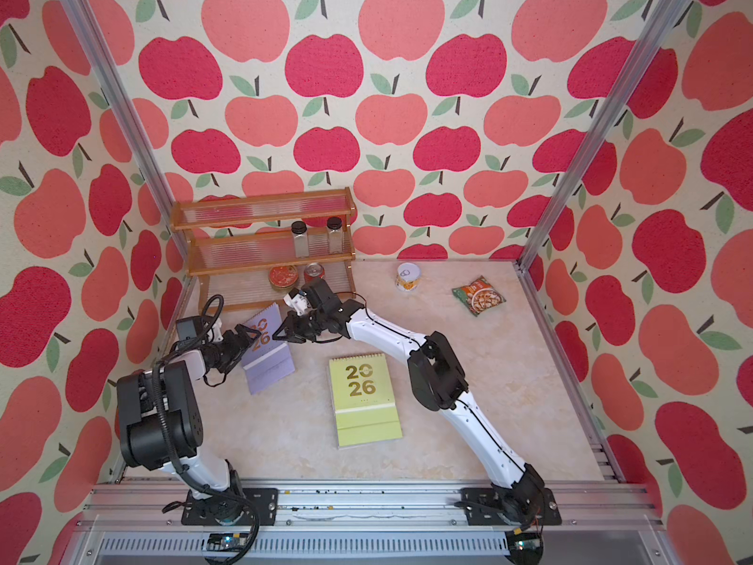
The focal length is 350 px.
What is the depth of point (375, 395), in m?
0.85
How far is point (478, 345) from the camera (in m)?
1.02
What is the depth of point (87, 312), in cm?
74.4
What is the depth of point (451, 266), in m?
1.22
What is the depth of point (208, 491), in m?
0.59
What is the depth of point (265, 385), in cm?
92.0
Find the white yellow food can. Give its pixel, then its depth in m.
(408, 273), 1.113 m
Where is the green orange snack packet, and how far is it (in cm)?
(477, 296), 109.3 cm
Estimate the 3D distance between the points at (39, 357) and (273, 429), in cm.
50.2
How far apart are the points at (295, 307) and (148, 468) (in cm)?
50.0
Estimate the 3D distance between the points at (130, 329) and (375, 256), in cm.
79.1
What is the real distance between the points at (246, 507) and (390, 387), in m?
0.42
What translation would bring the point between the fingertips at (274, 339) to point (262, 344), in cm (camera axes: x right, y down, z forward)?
-3.4, 1.6, 1.4
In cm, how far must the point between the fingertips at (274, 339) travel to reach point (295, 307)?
11.0
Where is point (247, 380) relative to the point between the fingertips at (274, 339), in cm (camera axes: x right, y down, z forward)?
-7.3, 11.2, 0.5
